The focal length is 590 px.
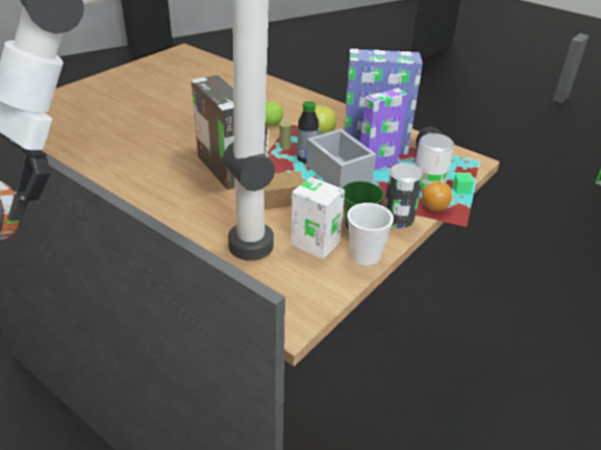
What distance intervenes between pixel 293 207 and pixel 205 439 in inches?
20.07

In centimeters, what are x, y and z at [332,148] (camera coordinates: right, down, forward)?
(7.7, -18.2, 140.1)

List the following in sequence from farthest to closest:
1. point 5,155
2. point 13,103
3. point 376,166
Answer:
point 376,166 > point 5,155 > point 13,103

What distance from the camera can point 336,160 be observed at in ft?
4.192

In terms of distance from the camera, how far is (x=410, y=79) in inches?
52.35

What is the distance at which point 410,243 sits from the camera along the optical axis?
46.21 inches

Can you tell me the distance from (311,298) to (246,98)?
0.363m

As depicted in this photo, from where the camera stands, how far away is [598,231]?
101.25 inches

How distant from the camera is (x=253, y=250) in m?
1.098

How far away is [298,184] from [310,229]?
0.541 ft

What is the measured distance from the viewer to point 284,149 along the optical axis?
144.8 cm

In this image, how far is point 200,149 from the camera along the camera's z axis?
1.376 m

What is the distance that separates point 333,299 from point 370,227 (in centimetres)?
17.6

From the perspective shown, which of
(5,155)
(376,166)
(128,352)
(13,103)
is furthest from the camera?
(376,166)

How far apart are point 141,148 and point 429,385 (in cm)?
116.3

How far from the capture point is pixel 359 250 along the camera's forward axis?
109.5 centimetres

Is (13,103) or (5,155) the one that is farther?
(5,155)

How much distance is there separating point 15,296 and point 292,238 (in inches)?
35.27

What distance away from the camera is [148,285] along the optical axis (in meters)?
1.032

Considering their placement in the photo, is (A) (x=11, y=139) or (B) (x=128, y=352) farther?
(B) (x=128, y=352)

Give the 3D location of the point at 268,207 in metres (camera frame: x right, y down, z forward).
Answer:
(-0.068, -0.036, 1.247)

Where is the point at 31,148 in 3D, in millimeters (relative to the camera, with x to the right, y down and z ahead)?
(-355, -101, 787)

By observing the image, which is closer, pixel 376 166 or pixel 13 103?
pixel 13 103
